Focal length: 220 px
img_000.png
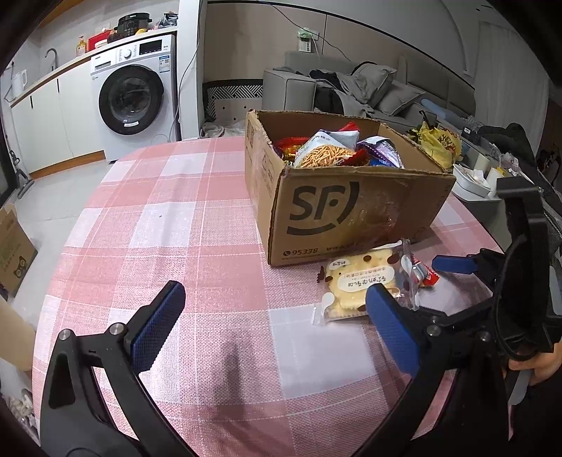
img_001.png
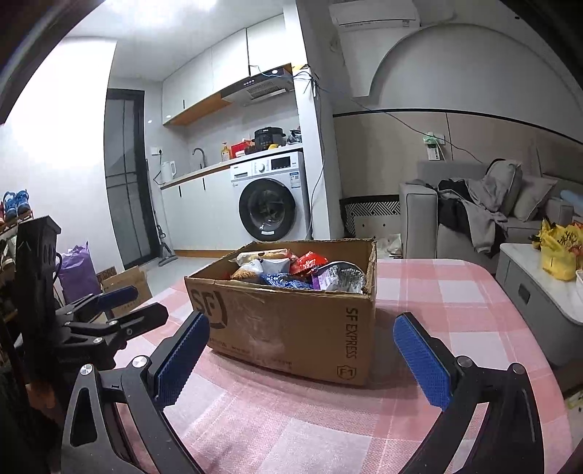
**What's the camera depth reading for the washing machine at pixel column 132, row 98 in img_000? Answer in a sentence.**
The distance between the lens and the washing machine at pixel column 132, row 98 in img_000 is 55.8 inches.

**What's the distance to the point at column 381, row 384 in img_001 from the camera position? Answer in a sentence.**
The depth at the point at column 381, row 384 in img_001 is 9.1 inches.

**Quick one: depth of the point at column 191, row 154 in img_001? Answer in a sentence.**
The depth of the point at column 191, row 154 in img_001 is 120.6 inches.

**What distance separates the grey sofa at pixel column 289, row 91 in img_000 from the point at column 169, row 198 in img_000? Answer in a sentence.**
Taking depth into account, the grey sofa at pixel column 289, row 91 in img_000 and the point at column 169, row 198 in img_000 are 59.9 inches apart.

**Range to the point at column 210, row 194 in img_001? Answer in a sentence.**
Seen from the camera, the point at column 210, row 194 in img_001 lies at a depth of 98.9 inches.

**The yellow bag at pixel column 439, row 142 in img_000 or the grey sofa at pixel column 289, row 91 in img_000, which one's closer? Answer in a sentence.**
Between the grey sofa at pixel column 289, row 91 in img_000 and the yellow bag at pixel column 439, row 142 in img_000, the lens is nearest to the yellow bag.

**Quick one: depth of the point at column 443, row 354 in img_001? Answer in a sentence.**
From where the picture was taken, the point at column 443, row 354 in img_001 is about 2.6 inches away.

